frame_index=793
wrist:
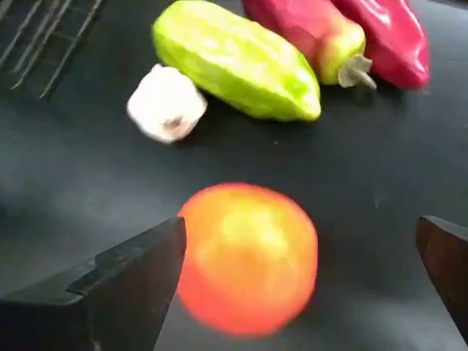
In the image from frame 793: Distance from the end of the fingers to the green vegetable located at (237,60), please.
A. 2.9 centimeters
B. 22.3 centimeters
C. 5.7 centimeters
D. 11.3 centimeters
D.
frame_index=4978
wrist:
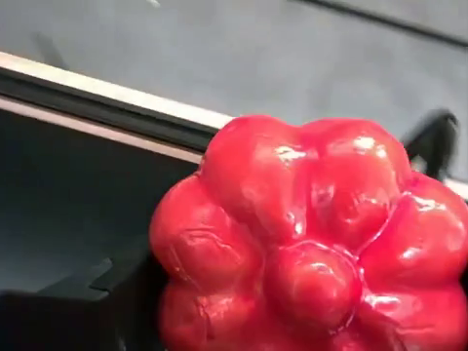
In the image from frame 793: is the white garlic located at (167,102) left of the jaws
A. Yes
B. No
A.
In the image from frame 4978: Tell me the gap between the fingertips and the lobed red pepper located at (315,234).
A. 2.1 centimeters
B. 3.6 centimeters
B.
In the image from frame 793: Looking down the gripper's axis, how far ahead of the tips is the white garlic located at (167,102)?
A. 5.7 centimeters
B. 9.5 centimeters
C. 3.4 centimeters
B.
